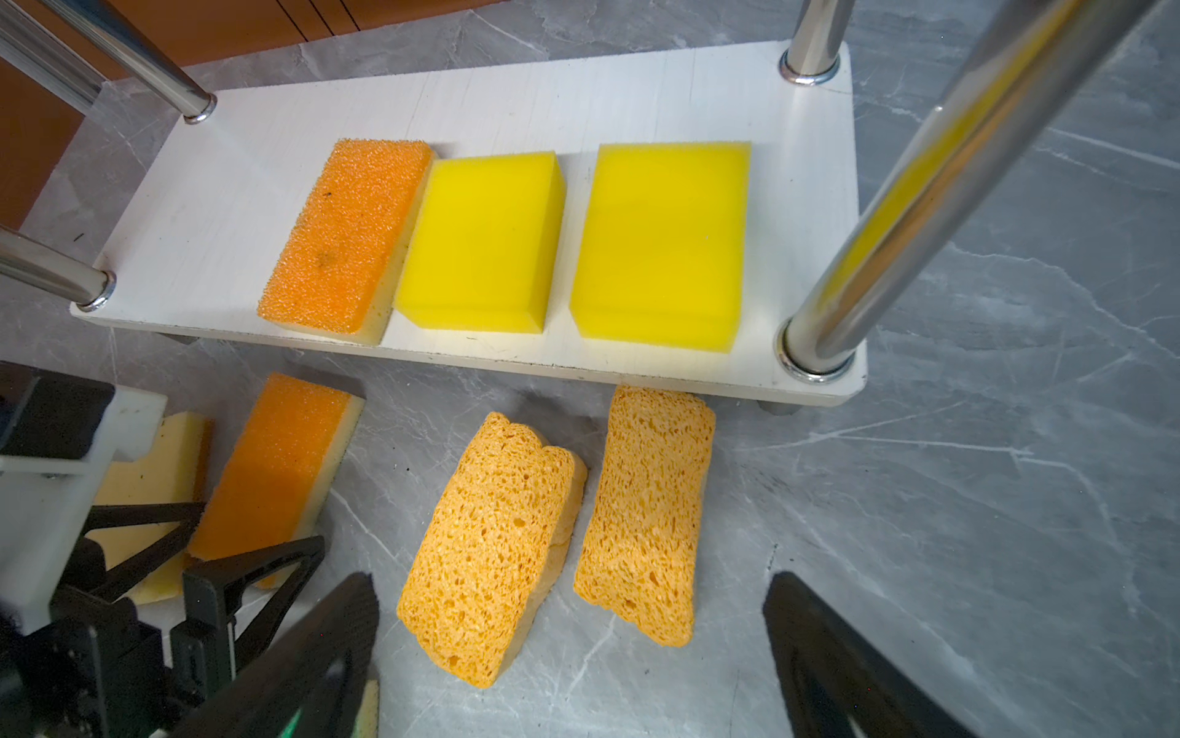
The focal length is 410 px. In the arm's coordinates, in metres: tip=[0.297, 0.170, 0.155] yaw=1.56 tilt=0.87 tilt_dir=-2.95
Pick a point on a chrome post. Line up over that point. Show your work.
Chrome post: pixel (1046, 42)
Where the gripper would land: (627, 560)
Offset right in the picture: about 0.082 m
Offset up in the picture: about 0.073 m
Picture right, in the arm's axes = (cos(yaw), sin(yaw)) = (cos(1.56), sin(1.56)) = (0.011, 1.000)
Picture up, in the arm's axes = (-sin(yaw), cos(yaw)) = (-1.000, 0.011)
Move = offset right * picture right + offset up * picture up = 0.082 * (0.011, 1.000) + 0.073 * (-1.000, 0.011) = (-0.072, 0.083) m
Target = tip + move = (0.297, 0.170) + (-0.072, 0.083) = (0.225, 0.253) m
Length of the move = sqrt((-0.072)^2 + 0.083^2) = 0.110 m
Already lined up (within 0.02 m)? 0.110 >= 0.02, so no
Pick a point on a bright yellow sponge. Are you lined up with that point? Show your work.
Bright yellow sponge: pixel (657, 283)
Where the gripper would land: (627, 560)
Offset right in the picture: about 0.025 m
Offset up in the picture: about 0.102 m
Picture right, in the arm's axes = (cos(yaw), sin(yaw)) = (cos(1.56), sin(1.56)) = (0.011, 1.000)
Picture up, in the arm's axes = (-sin(yaw), cos(yaw)) = (-1.000, 0.011)
Move = offset right * picture right + offset up * picture up = 0.025 * (0.011, 1.000) + 0.102 * (-1.000, 0.011) = (-0.102, 0.026) m
Target = tip + move = (0.297, 0.170) + (-0.102, 0.026) = (0.195, 0.196) m
Length of the move = sqrt((-0.102)^2 + 0.026^2) = 0.105 m
Lined up (within 0.02 m)? 0.105 >= 0.02, so no
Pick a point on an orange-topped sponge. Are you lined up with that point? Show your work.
Orange-topped sponge: pixel (334, 280)
Where the gripper would land: (627, 560)
Offset right in the picture: about -0.144 m
Offset up in the picture: about 0.130 m
Picture right, in the arm's axes = (cos(yaw), sin(yaw)) = (cos(1.56), sin(1.56)) = (0.011, 1.000)
Picture up, in the arm's axes = (-sin(yaw), cos(yaw)) = (-1.000, 0.011)
Move = offset right * picture right + offset up * picture up = -0.144 * (0.011, 1.000) + 0.130 * (-1.000, 0.011) = (-0.132, -0.143) m
Target = tip + move = (0.297, 0.170) + (-0.132, -0.143) = (0.165, 0.027) m
Length of the move = sqrt((-0.132)^2 + (-0.143)^2) = 0.195 m
Lined up (within 0.02 m)? 0.195 >= 0.02, so no
